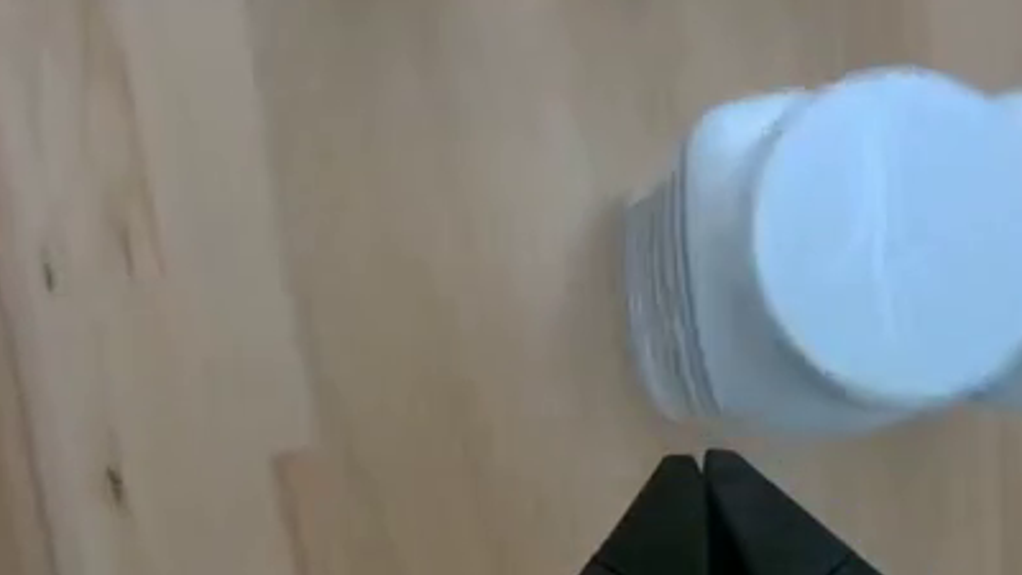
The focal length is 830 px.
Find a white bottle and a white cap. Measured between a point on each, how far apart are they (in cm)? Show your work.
White bottle: pixel (841, 246), depth ≈ 9.7 cm
White cap: pixel (910, 228), depth ≈ 10.0 cm
Difference in the image plane ≈ 0.9 cm
Depth difference = 10.0 − 9.7 = 0.3 cm
Straight-line distance = √(difference in the image plane² + depth difference²) = √(0.9² + 0.3²) = 0.9 cm
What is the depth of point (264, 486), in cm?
29.7
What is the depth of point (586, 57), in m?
0.173
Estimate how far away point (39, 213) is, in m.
0.285
